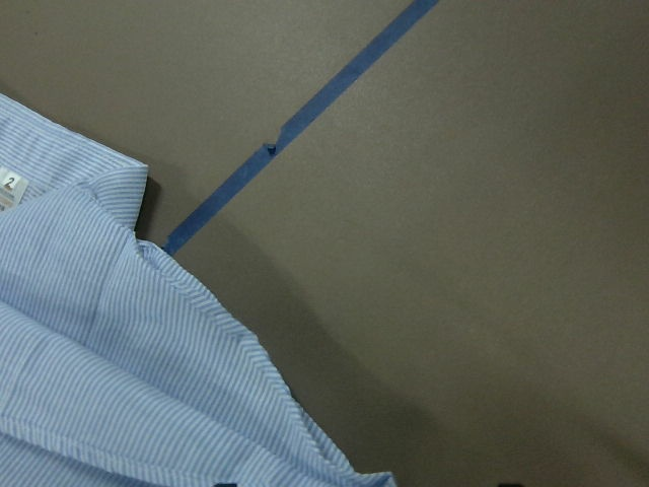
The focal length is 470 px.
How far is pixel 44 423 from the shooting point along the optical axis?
7.92 inches

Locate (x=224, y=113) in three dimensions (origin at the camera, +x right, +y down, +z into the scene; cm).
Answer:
(-5.3, -6.7, 24.4)

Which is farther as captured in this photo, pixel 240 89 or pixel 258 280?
pixel 240 89

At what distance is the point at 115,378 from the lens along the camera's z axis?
205mm

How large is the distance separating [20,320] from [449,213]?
20.2 centimetres

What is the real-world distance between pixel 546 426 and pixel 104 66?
0.291 m

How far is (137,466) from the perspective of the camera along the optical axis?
0.188 meters

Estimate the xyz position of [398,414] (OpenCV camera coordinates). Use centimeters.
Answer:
(2.9, 6.8, 18.6)

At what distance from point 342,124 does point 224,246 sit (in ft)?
0.265

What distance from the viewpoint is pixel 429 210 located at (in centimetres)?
20.4

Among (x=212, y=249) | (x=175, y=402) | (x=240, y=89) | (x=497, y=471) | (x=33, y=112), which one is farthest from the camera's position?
(x=33, y=112)

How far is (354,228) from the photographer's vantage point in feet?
0.685

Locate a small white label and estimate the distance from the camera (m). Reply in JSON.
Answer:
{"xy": [8, 187], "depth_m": 0.267}

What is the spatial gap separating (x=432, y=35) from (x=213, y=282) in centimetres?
15.8

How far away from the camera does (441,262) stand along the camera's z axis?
19.7cm

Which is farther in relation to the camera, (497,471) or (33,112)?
(33,112)

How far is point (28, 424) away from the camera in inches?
7.98

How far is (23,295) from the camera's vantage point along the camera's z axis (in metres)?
0.224
